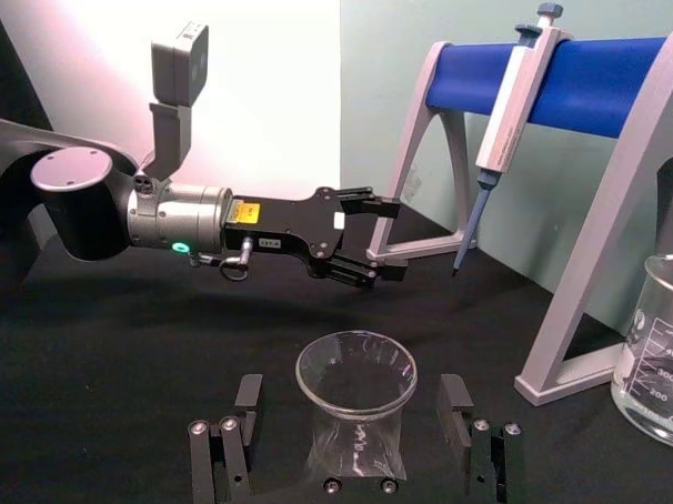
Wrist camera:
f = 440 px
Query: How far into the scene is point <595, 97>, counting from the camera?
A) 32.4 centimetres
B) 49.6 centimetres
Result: A
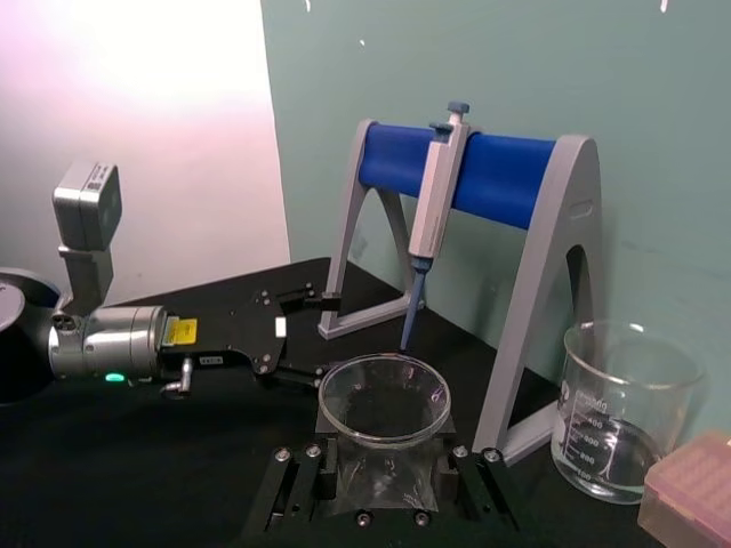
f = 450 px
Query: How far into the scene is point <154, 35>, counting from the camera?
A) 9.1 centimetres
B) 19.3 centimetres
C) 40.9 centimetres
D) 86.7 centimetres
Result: D
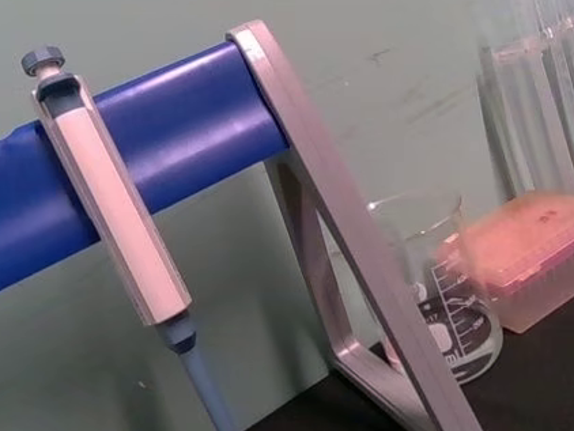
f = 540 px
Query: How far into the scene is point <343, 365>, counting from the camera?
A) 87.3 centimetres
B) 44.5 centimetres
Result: B
